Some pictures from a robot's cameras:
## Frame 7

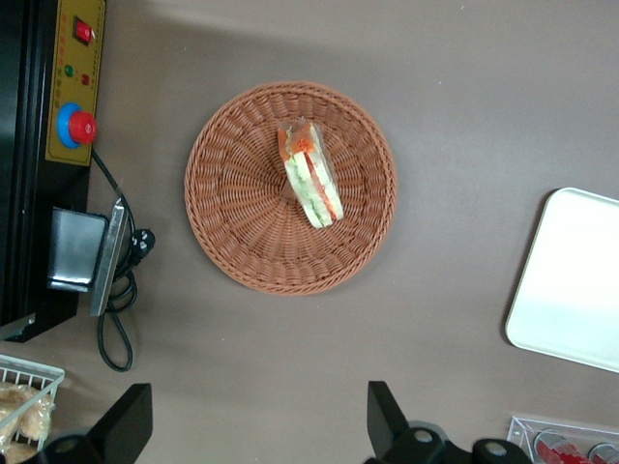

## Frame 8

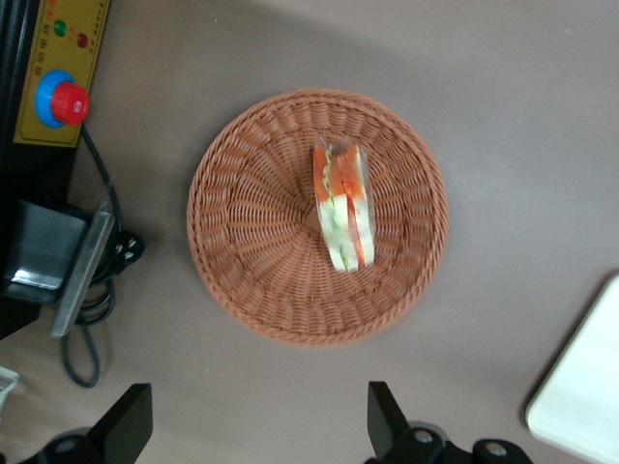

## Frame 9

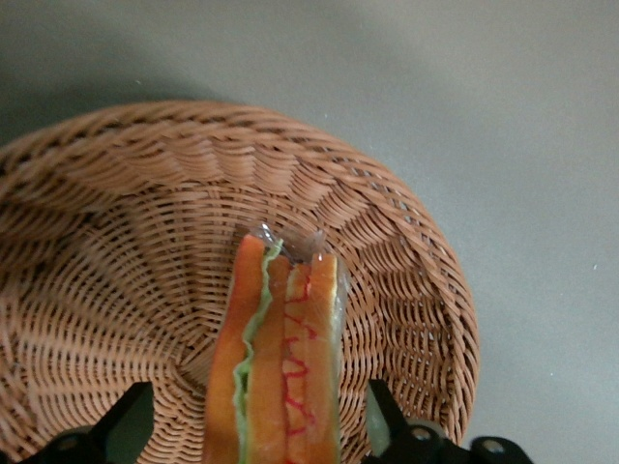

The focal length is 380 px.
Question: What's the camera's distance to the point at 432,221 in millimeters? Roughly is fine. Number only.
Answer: 180

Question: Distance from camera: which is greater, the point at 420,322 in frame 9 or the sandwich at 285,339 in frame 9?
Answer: point at 420,322 in frame 9

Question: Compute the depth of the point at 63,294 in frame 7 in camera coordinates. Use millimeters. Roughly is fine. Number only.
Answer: 523

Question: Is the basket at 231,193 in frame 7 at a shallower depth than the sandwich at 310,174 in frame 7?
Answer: No

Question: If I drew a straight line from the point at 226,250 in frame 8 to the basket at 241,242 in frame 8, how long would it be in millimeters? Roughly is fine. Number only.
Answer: 21

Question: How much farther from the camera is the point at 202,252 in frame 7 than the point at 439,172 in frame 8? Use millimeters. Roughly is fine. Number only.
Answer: 160

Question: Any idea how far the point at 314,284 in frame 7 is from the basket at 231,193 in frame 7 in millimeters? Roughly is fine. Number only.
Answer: 179

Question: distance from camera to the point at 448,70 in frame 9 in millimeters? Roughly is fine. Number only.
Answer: 216

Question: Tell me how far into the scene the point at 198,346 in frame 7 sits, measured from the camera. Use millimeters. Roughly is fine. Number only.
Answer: 584

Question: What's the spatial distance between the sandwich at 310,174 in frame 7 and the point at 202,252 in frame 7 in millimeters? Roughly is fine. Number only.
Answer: 224

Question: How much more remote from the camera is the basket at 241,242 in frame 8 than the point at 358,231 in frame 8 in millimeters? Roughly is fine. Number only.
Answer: 87

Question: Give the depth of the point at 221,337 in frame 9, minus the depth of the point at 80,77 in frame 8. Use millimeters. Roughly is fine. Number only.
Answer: -250

